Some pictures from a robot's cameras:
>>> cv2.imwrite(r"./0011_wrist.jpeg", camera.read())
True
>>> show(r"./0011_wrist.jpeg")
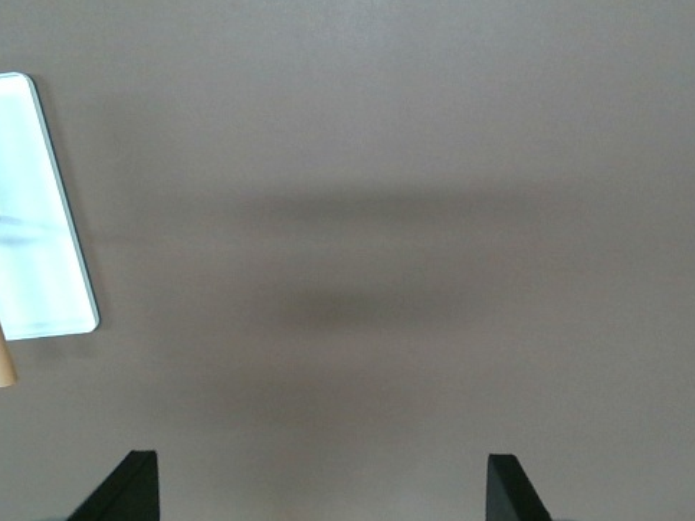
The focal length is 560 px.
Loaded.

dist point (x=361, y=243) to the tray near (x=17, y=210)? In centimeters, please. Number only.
31.4

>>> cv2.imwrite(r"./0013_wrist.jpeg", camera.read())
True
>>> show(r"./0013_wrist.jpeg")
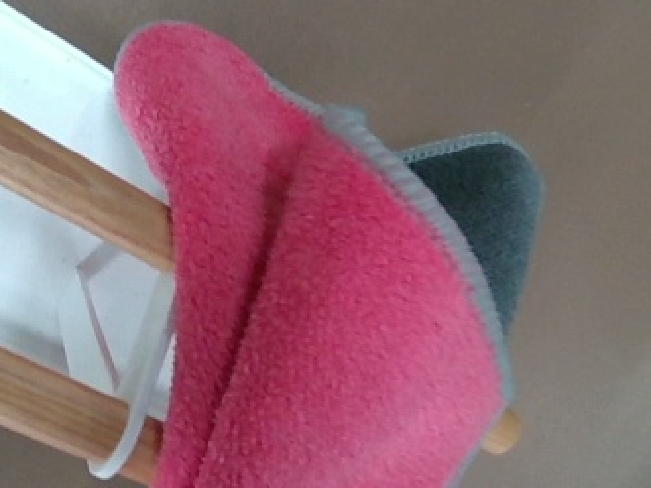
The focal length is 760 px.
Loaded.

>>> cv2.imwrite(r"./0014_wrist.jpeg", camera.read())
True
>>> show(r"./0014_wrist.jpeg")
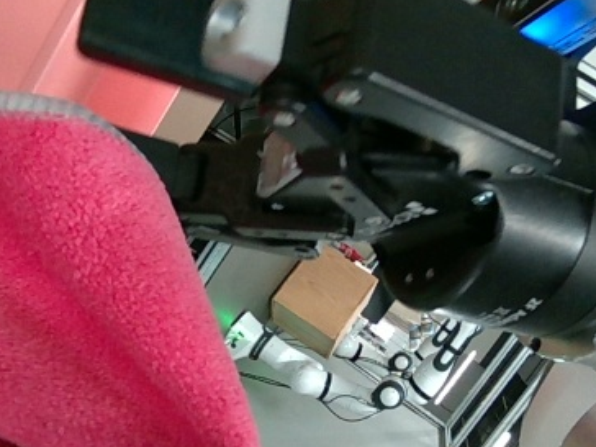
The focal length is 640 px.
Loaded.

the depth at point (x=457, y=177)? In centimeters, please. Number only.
20.0

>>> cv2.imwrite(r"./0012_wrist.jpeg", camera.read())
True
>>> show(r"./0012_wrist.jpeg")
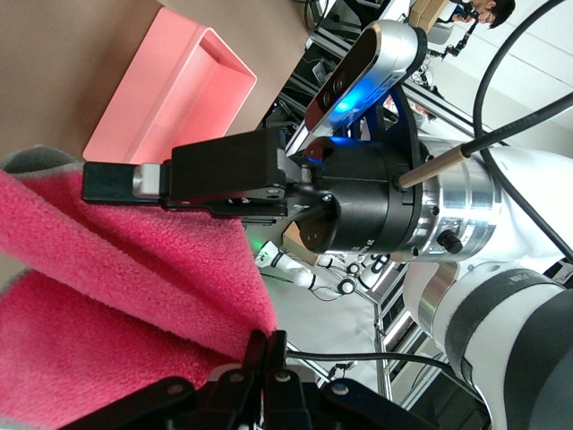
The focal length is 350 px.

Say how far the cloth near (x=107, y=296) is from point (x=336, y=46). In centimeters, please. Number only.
107.9

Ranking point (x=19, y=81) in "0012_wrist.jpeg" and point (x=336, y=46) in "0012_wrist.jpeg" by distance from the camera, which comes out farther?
point (x=336, y=46) in "0012_wrist.jpeg"

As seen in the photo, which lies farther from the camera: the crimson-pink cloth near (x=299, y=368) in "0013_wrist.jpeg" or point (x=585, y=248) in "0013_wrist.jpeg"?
point (x=585, y=248) in "0013_wrist.jpeg"

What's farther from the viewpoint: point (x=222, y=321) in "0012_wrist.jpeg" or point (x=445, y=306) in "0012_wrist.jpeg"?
point (x=445, y=306) in "0012_wrist.jpeg"

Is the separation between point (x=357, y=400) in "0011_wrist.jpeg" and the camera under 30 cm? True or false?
false

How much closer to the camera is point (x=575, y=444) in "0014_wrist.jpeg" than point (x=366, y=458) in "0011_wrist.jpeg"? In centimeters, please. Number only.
27.8

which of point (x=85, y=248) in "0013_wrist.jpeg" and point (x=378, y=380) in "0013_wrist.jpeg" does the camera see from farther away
point (x=85, y=248) in "0013_wrist.jpeg"

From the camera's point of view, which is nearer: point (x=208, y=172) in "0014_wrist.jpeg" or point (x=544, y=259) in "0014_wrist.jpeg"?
point (x=544, y=259) in "0014_wrist.jpeg"

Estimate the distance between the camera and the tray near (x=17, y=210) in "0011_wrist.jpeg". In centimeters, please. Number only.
50.9

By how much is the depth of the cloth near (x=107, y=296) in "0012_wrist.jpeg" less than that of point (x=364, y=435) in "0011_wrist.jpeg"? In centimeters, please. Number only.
41.5

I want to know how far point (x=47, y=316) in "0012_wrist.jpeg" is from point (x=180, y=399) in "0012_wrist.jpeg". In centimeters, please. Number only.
10.2

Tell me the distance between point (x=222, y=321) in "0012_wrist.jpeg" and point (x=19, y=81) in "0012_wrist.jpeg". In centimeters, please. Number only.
49.3

